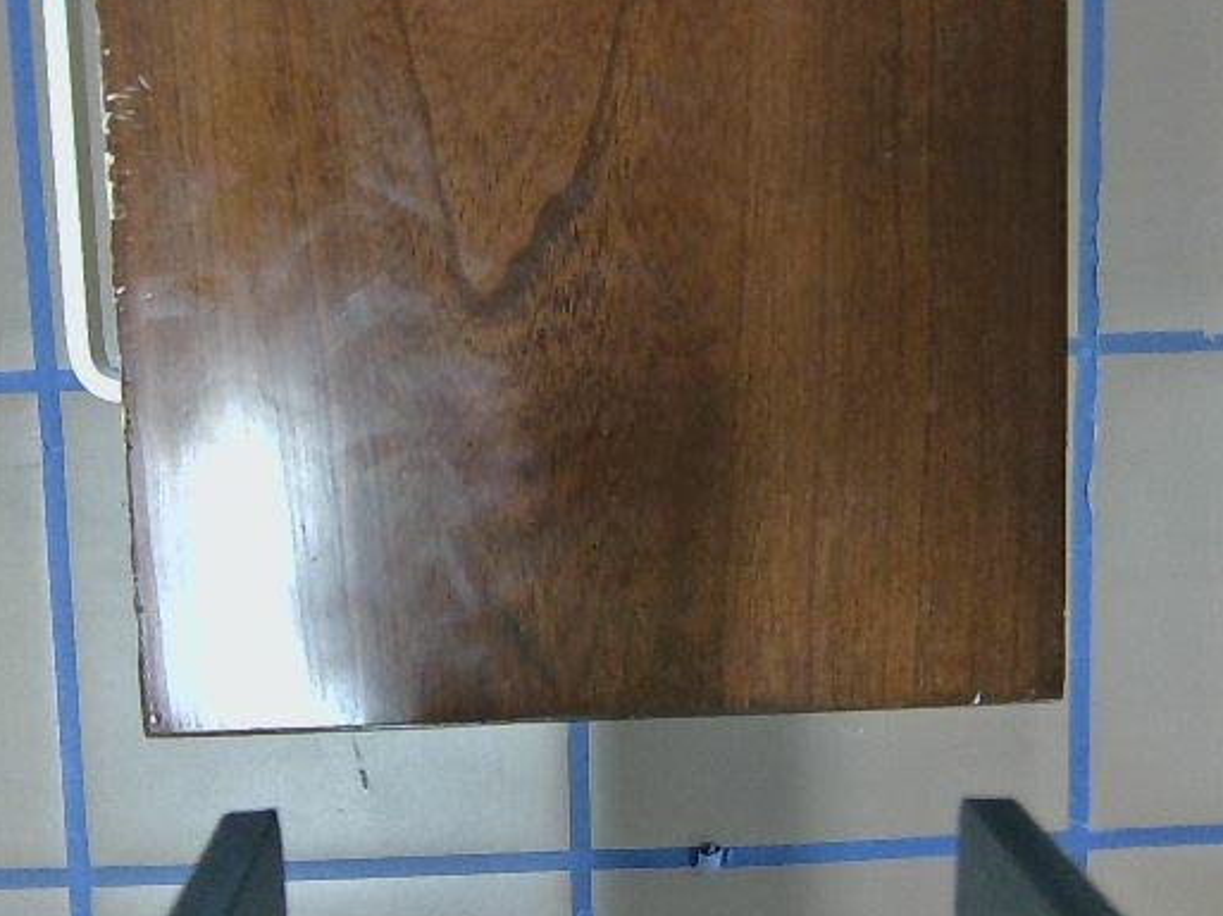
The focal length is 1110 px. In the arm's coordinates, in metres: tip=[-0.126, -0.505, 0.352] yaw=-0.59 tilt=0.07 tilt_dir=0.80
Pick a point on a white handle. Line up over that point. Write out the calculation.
White handle: at (98, 378)
Spot straight below the gripper: (568, 611)
Error right in the image ≈ -0.156 m
Error up in the image ≈ 0.070 m
Image right, in the arm's axes = (cos(yaw), sin(yaw)) = (cos(-0.59), sin(-0.59)) = (0.831, -0.556)
Image up, in the arm's axes = (-sin(yaw), cos(yaw)) = (0.556, 0.831)
Move = error right × image right + error up × image up = -0.156 × (0.831, -0.556) + 0.070 × (0.556, 0.831) = (-0.091, 0.145) m
Target = tip + move = (-0.126, -0.505) + (-0.091, 0.145) = (-0.217, -0.360) m
Distance to move = √((-0.091)² + 0.145²) = 0.171 m
Lined up to begin with (within 0.02 m)? 0.171 ≥ 0.02, so no
